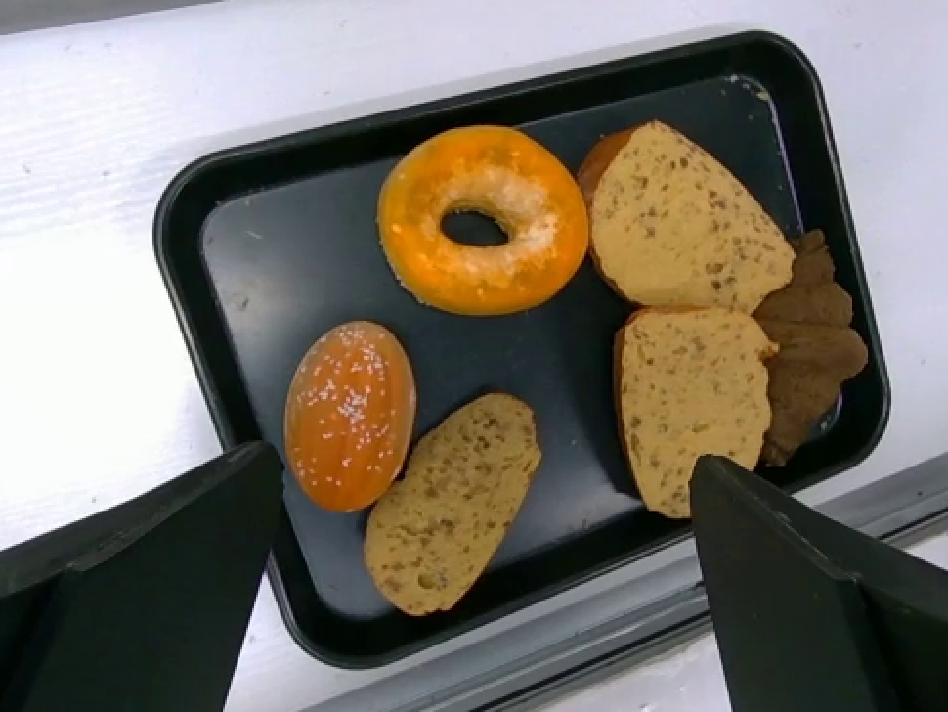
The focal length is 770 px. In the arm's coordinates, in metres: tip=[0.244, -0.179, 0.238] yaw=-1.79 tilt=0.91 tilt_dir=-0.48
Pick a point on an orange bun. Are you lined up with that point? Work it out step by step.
Orange bun: at (352, 390)
Going straight down, the gripper lands at: (366, 411)
Gap right in the image ~ -0.006 m
Gap up in the image ~ 0.009 m
Image right, in the arm's axes = (cos(yaw), sin(yaw)) = (cos(-1.79), sin(-1.79)) = (-0.217, -0.976)
Image up, in the arm's axes = (-sin(yaw), cos(yaw)) = (0.976, -0.217)
Move = gap right * image right + gap up * image up = -0.006 * (-0.217, -0.976) + 0.009 * (0.976, -0.217) = (0.010, 0.004) m
Goal = tip + move = (0.244, -0.179) + (0.010, 0.004) = (0.254, -0.175) m
Length of the move = sqrt(0.010**2 + 0.004**2) = 0.011 m
Lined up (within 0.02 m)? 0.011 < 0.02, so yes
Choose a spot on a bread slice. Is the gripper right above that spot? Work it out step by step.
Bread slice: at (440, 523)
Going straight down, the gripper lands at: (366, 411)
Gap right in the image ~ 0.035 m
Gap up in the image ~ -0.053 m
Image right, in the arm's axes = (cos(yaw), sin(yaw)) = (cos(-1.79), sin(-1.79)) = (-0.217, -0.976)
Image up, in the arm's axes = (-sin(yaw), cos(yaw)) = (0.976, -0.217)
Move = gap right * image right + gap up * image up = 0.035 * (-0.217, -0.976) + (-0.053) * (0.976, -0.217) = (-0.059, -0.023) m
Goal = tip + move = (0.244, -0.179) + (-0.059, -0.023) = (0.185, -0.202) m
Length of the move = sqrt((-0.059)**2 + (-0.023)**2) = 0.063 m
Lined up (within 0.02 m)? 0.063 >= 0.02, so no
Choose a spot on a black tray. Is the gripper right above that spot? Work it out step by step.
Black tray: at (266, 233)
Going straight down, the gripper lands at: (366, 411)
Gap right in the image ~ -0.040 m
Gap up in the image ~ 0.079 m
Image right, in the arm's axes = (cos(yaw), sin(yaw)) = (cos(-1.79), sin(-1.79)) = (-0.217, -0.976)
Image up, in the arm's axes = (-sin(yaw), cos(yaw)) = (0.976, -0.217)
Move = gap right * image right + gap up * image up = -0.040 * (-0.217, -0.976) + 0.079 * (0.976, -0.217) = (0.086, 0.022) m
Goal = tip + move = (0.244, -0.179) + (0.086, 0.022) = (0.330, -0.157) m
Length of the move = sqrt(0.086**2 + 0.022**2) = 0.089 m
Lined up (within 0.02 m)? 0.089 >= 0.02, so no
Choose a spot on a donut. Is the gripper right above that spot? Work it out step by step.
Donut: at (493, 171)
Going straight down, the gripper lands at: (366, 411)
Gap right in the image ~ 0.055 m
Gap up in the image ~ 0.106 m
Image right, in the arm's axes = (cos(yaw), sin(yaw)) = (cos(-1.79), sin(-1.79)) = (-0.217, -0.976)
Image up, in the arm's axes = (-sin(yaw), cos(yaw)) = (0.976, -0.217)
Move = gap right * image right + gap up * image up = 0.055 * (-0.217, -0.976) + 0.106 * (0.976, -0.217) = (0.092, -0.077) m
Goal = tip + move = (0.244, -0.179) + (0.092, -0.077) = (0.336, -0.256) m
Length of the move = sqrt(0.092**2 + (-0.077)**2) = 0.120 m
Lined up (within 0.02 m)? 0.120 >= 0.02, so no
